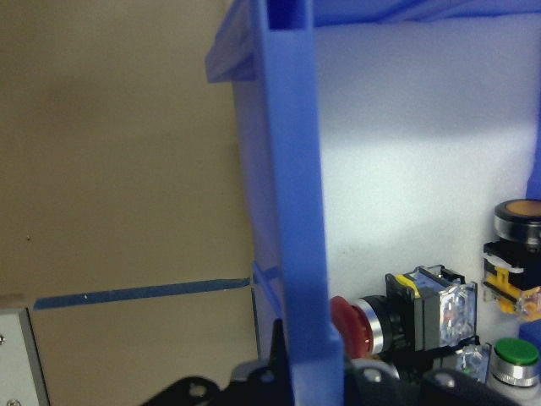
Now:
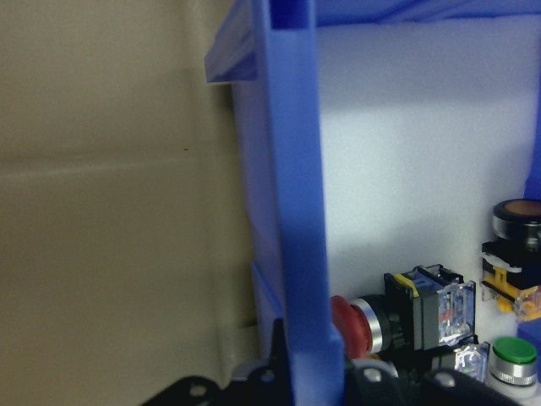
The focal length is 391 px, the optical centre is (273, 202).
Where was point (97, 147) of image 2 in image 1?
out of view
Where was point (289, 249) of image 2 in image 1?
moved
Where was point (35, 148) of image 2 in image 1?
out of view
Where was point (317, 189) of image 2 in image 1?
moved
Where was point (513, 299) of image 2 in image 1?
moved
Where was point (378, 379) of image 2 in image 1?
on the gripper
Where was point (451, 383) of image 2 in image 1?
on the gripper
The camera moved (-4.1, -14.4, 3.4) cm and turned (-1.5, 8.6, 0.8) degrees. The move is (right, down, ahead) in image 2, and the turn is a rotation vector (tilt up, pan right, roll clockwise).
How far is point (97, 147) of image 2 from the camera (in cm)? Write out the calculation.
Match in image 1: out of view, so can't triangulate
Depth by eye ≈ 22.8 cm
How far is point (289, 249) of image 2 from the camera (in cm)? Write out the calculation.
Match in image 1: it moved, so can't triangulate
Depth by eye ≈ 9.8 cm
